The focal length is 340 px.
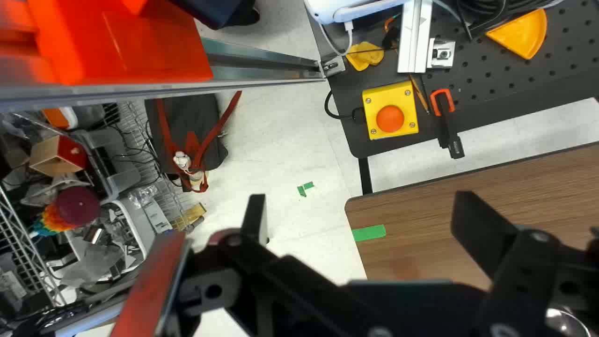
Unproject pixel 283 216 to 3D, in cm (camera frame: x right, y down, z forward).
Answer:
(-7.6, 20.5, 151.2)

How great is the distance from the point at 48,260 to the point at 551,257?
1671 millimetres

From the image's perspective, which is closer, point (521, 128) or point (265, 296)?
point (265, 296)

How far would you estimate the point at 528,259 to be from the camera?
10.0 cm

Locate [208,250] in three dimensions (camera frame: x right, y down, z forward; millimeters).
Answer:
(-31, 27, 114)

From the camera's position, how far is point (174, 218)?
156.8 cm

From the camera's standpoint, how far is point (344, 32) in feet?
1.811

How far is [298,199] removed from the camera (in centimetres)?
147.4

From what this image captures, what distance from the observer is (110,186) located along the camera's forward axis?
1.313 metres

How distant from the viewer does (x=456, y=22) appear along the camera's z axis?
512 mm

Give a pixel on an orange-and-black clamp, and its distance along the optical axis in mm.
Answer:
(447,127), 530 mm

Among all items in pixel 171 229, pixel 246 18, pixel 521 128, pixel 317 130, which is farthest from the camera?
pixel 171 229

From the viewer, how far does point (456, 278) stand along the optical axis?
24.50 inches

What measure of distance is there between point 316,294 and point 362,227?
58.1cm

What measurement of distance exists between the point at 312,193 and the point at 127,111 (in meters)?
0.852

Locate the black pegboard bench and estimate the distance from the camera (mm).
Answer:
(514, 89), 514 mm

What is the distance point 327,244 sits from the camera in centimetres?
150.0

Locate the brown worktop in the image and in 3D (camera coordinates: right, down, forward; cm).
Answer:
(421, 210), at (21.4, 7.3, 61.0)

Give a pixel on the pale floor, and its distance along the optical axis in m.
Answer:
(309, 215), 1.483 m

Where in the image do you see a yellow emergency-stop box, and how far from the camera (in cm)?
(390, 114), 50.4 cm

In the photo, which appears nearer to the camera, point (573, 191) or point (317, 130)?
point (573, 191)

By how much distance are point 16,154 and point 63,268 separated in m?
0.475
